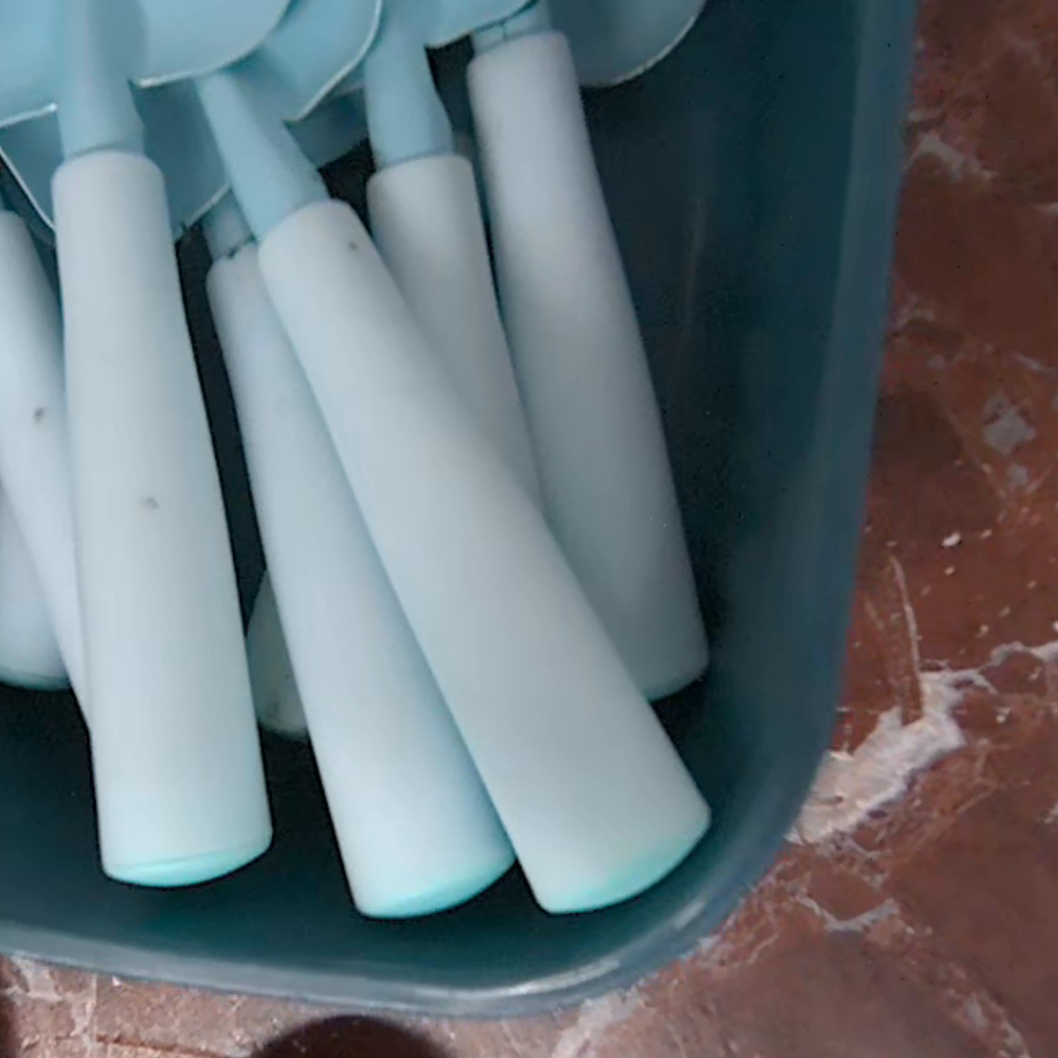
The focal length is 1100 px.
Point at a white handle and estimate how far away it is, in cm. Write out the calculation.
Pixel: (569, 313)
Edges: (511, 40), (654, 696)
Span in pixels = √((654 - 511)² + (696 - 40)²) = 671 px
True span ≈ 9.9 cm
Depth = focal length · true span / span in pixels = 1100 · 9.9 / 671 = 16.2 cm
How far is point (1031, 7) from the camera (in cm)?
18.7
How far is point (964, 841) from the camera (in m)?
0.202
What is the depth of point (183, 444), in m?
0.168
